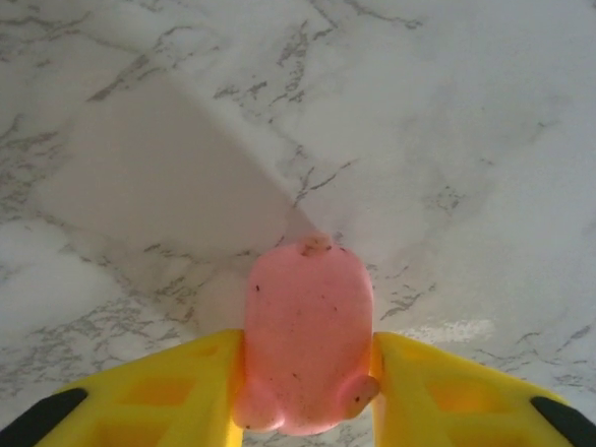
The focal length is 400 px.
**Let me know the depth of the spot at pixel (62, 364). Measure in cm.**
Around 10 cm

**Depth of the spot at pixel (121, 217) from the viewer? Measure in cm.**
Around 10 cm

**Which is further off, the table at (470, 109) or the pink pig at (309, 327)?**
The table

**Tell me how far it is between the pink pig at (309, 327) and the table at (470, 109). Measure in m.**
Around 0.07 m

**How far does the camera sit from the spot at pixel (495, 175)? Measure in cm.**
Around 10 cm

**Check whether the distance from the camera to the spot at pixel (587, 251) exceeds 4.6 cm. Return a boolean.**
True

